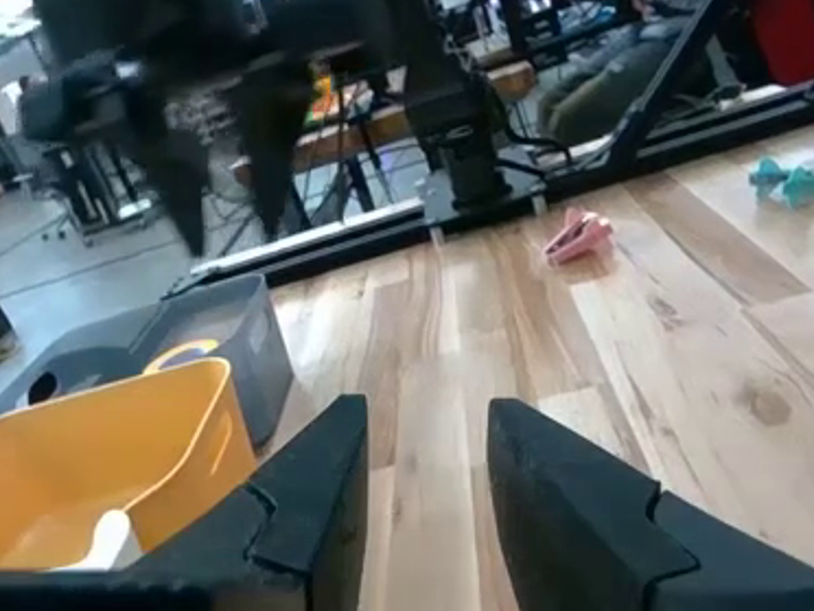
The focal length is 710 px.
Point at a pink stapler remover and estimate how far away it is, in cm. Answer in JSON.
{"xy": [587, 233], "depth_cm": 59.2}
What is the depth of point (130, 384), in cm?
45.6
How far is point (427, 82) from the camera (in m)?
0.66
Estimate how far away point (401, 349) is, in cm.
55.6
